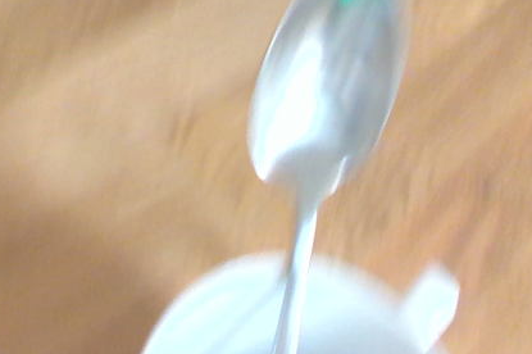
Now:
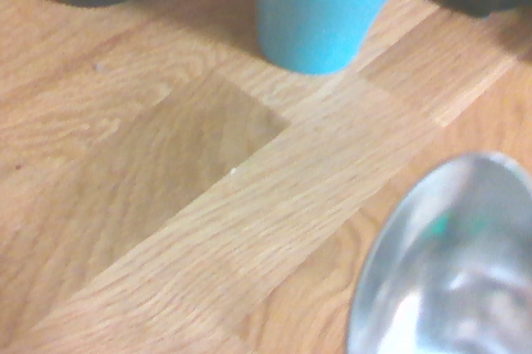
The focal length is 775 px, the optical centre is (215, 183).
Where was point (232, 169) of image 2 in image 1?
[177, 15]
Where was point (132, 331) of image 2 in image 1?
[79, 132]
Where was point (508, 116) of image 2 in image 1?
[408, 5]
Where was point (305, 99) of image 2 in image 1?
out of view
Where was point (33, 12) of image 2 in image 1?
out of view
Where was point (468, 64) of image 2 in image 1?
out of view
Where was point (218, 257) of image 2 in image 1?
[155, 85]
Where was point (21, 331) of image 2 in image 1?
out of view
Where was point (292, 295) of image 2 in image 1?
[211, 123]
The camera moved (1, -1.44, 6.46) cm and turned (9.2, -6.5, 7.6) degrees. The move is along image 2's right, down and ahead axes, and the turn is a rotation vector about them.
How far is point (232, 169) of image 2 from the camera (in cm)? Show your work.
Same point in image 1: (177, 15)
Lens distortion: small
Corrected for the turn = (177, 15) rotated by (-9.2, 6.5, -7.6) degrees = (252, 142)
Disparity in y = 142 - 169 = -27 px
Pixels from centre = 142 - 183 = -41 px
Depth = (focal length · move down - pixels from centre · move ahead) / disparity = (775 · (-1.44) - (-41) · 6.46) / (-27) = (-1116 - (-264.86)) / (-27) = -851.14 / (-27) = 31.5 cm
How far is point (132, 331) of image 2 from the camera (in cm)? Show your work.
Same point in image 1: (79, 132)
Lens distortion: small
Corrected for the turn = (79, 132) rotated by (-9.2, 6.5, -7.6) degrees = (171, 269)
Disparity in y = 269 - 331 = -62 px
Pixels from centre = 269 - 183 = 86 px
Depth = (focal length · move down - pixels from centre · move ahead) / disparity = (775 · (-1.44) - 86 · 6.46) / (-62) = (-1116 - 555.56) / (-62) = -1671.56 / (-62) = 27.0 cm
